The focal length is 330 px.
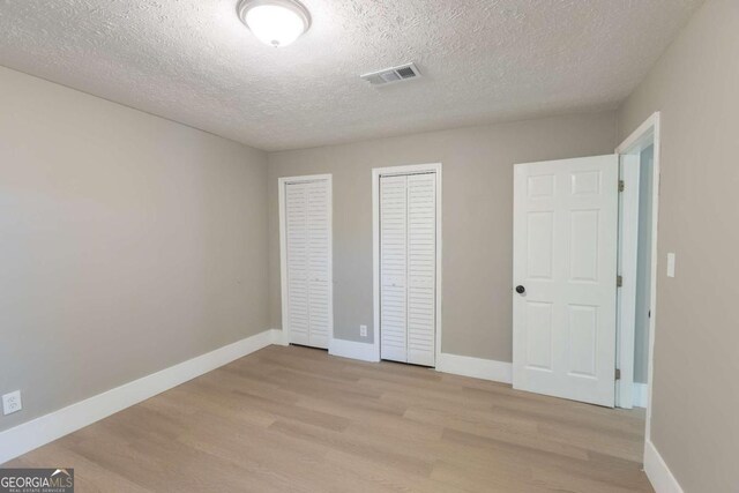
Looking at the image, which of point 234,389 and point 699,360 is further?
point 234,389

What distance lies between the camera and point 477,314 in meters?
3.21

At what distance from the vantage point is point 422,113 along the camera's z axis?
2.80 metres

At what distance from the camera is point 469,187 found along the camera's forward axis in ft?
10.5

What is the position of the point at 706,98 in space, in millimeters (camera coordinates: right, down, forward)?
(1462, -642, 1437)

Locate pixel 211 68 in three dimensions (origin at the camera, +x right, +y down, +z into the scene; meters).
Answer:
(-0.96, -1.08, 2.01)

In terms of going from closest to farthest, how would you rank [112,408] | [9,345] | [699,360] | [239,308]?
[699,360]
[9,345]
[112,408]
[239,308]

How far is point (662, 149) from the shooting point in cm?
185

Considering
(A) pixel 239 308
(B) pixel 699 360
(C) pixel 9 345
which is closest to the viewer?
(B) pixel 699 360

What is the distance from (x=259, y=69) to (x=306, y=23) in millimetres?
613

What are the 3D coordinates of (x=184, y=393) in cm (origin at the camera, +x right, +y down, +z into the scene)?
(-162, 128, 289)

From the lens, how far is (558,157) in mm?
2881

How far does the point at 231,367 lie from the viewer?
3.45 m

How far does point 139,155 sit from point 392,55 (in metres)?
2.22

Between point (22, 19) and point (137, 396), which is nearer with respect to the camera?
point (22, 19)

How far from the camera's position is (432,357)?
11.3 ft

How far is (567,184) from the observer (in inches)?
106

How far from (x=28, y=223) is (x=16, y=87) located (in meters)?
0.84

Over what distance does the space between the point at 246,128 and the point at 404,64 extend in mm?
1849

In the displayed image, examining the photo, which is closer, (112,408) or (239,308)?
(112,408)

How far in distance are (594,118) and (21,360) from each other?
14.8ft

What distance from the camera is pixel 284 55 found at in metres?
1.88

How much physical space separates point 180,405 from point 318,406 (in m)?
1.11
